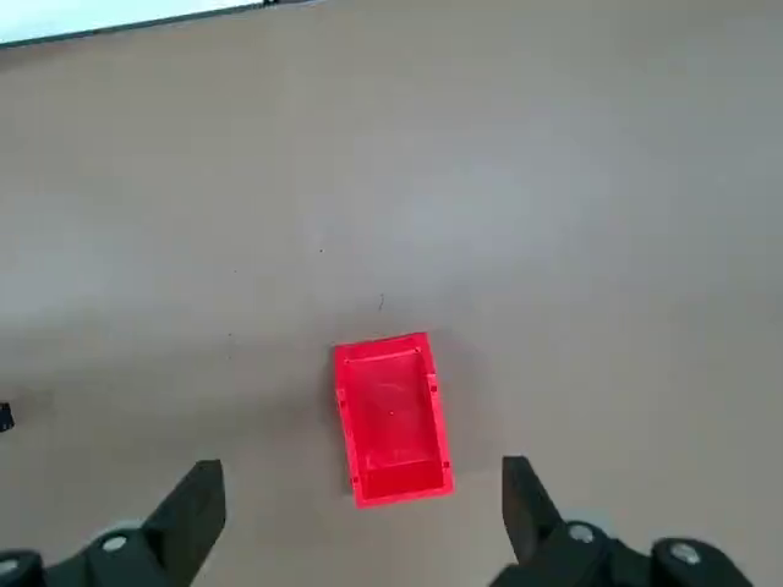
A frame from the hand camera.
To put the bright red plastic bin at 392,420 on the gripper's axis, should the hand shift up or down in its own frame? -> Down
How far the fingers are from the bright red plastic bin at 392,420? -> About 446 millimetres
